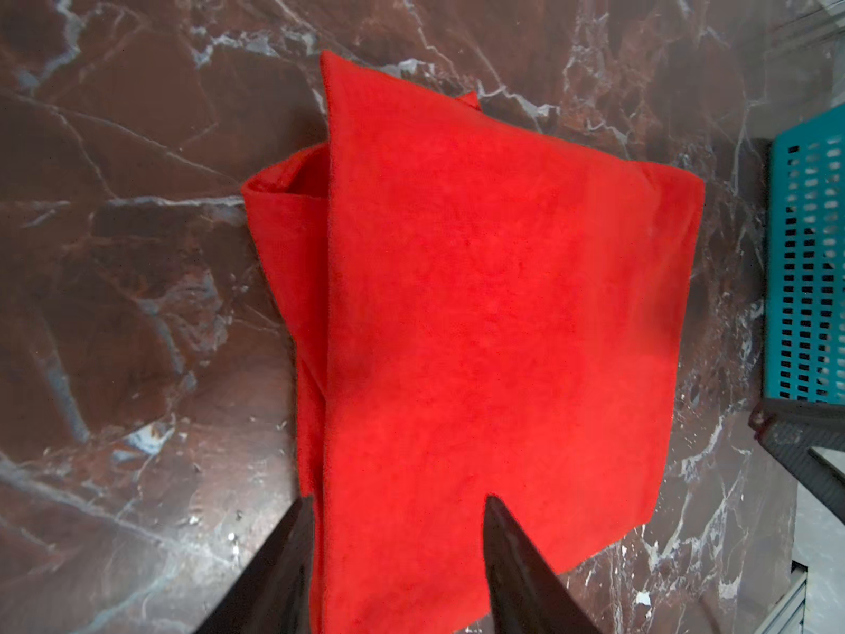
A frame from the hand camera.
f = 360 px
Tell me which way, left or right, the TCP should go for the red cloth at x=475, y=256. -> right
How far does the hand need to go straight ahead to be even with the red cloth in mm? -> 85
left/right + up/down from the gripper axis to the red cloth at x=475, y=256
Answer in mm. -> 35 right / 40 up
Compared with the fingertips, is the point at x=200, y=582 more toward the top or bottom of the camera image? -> bottom
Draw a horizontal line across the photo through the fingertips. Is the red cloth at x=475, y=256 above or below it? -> above
